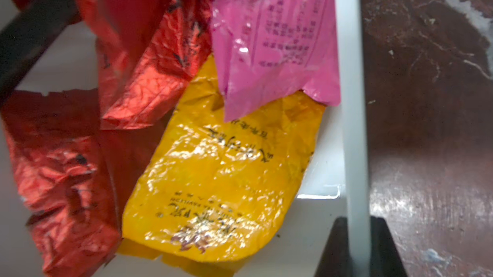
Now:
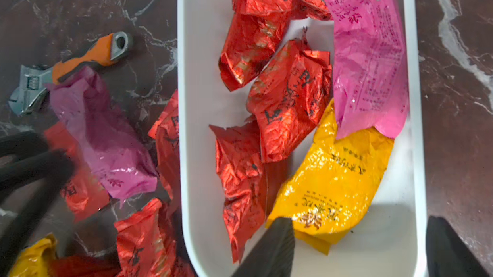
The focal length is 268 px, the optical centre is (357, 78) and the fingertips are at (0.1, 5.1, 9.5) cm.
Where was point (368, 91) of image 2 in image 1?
[273, 27]
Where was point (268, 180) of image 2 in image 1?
[113, 175]
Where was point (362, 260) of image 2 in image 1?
out of view
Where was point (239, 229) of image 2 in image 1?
[55, 264]
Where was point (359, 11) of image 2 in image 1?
out of view
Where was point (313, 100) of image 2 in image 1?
[187, 39]
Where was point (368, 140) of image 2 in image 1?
[279, 107]
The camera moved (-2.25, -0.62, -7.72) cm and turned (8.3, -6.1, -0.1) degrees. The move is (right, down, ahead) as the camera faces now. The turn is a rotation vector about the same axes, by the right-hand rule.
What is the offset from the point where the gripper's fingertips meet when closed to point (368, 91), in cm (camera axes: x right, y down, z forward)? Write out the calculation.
Same point in image 1: (273, 27)
Lens distortion: small
With the camera's turn undone = (273, 27) rotated by (-8.3, 6.1, 0.1) degrees = (305, 67)
Parallax in x = 305 - 368 = -63 px
Pixels from centre = 305 - 357 = -52 px
Depth = (focal length × move right - pixels from centre × move ahead) / parallax = (268 × (-2.25) - (-52) × (-7.72)) / (-63) = (-603 - 401.44) / (-63) = -1004.44 / (-63) = 15.9 cm
Right of the camera = (x - centre x) × depth / focal length = (368 - 357) × 15.9 / 268 = 0.7 cm
Down from the camera = (y - centre y) × depth / focal length = (91 - 78) × 15.9 / 268 = 0.8 cm
Offset = (right, down, depth) - fingertips = (0.7, 0.8, 15.9) - (0.1, 5.1, 9.5) = (0.6, -4.3, 6.4) cm
Would closing now pinch that exact spot? no
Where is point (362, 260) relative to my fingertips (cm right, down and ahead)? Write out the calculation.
Same point in image 1: out of view, so can't triangulate
Estimated depth ≈ 19.8 cm
Right of the camera ≈ 0.3 cm
Down from the camera ≈ 12.6 cm
Offset = (right, down, depth) - fingertips = (0.3, 12.6, 19.8) - (0.1, 5.1, 9.5) = (0.2, 7.5, 10.3) cm
Would closing now pinch that exact spot? no
